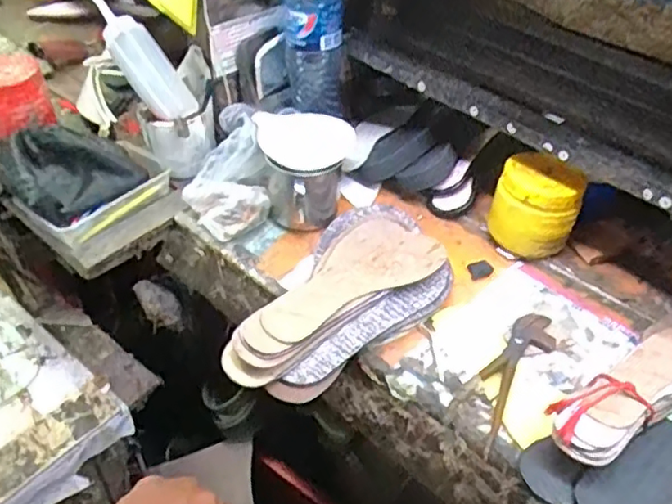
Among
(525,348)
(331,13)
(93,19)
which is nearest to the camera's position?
(525,348)

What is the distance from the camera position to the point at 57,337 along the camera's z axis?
0.82 meters

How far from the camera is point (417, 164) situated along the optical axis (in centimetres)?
79.2

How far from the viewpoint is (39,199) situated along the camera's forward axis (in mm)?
698

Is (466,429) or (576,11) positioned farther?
(576,11)

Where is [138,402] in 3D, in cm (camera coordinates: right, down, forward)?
(-24.7, 18.9, 78.0)

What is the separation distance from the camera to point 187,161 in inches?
31.70

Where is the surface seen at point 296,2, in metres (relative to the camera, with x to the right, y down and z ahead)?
(-0.046, -0.295, 0.739)

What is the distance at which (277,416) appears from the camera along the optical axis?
900 millimetres

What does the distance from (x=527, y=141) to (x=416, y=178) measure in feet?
0.53

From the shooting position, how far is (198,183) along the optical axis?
0.76 meters

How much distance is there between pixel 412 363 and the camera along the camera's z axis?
628mm

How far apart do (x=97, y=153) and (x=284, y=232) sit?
0.812 feet

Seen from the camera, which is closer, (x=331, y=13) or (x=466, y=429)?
(x=466, y=429)

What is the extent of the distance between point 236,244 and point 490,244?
1.004 ft

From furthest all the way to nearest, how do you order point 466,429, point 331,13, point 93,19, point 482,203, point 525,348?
point 93,19
point 482,203
point 331,13
point 525,348
point 466,429

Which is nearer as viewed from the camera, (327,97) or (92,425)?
(92,425)

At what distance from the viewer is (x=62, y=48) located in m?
0.90

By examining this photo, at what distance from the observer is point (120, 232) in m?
0.73

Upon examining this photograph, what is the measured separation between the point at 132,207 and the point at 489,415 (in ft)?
1.56

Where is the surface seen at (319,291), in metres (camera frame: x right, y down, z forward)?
(-0.017, 0.040, 0.635)

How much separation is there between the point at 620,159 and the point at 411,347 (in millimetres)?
282

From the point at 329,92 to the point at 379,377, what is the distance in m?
0.41
